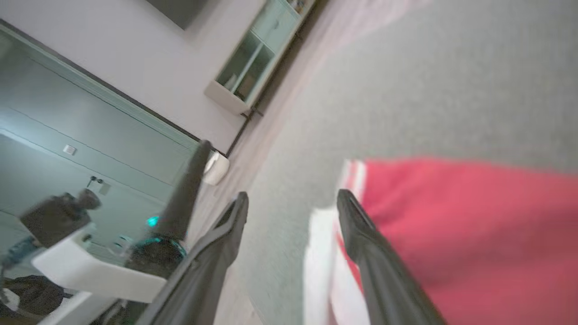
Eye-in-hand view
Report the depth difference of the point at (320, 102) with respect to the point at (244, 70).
approx. -5.3 feet
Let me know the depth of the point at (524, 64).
approx. 0.5 feet
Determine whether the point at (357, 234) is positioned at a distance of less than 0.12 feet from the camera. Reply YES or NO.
NO
